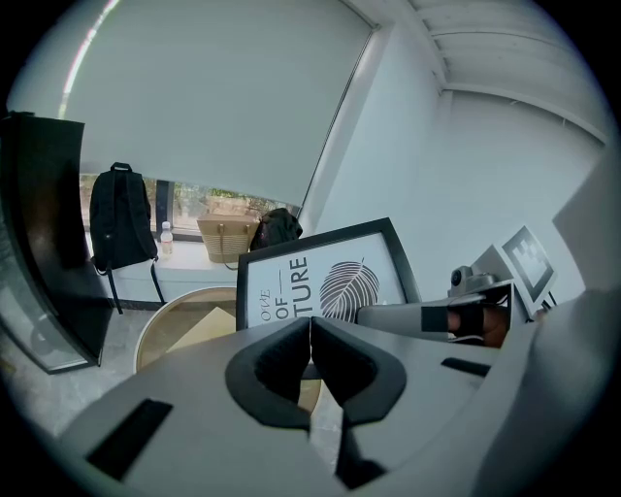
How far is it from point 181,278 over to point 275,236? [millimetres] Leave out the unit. 596
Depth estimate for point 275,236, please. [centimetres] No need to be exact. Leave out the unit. 78
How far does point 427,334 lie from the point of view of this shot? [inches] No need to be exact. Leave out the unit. 3
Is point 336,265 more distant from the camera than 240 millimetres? No.
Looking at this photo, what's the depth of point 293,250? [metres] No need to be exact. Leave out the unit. 0.17
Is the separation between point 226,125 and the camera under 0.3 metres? No.
